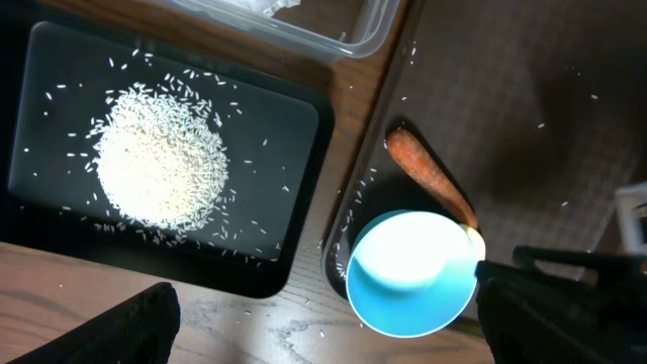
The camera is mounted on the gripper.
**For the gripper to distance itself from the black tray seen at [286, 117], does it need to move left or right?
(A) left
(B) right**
B

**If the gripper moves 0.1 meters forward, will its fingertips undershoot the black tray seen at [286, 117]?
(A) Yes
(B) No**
A

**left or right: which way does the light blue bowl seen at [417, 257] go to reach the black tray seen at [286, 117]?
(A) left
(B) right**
A

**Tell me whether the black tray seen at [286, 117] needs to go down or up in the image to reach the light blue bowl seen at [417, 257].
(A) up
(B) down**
B

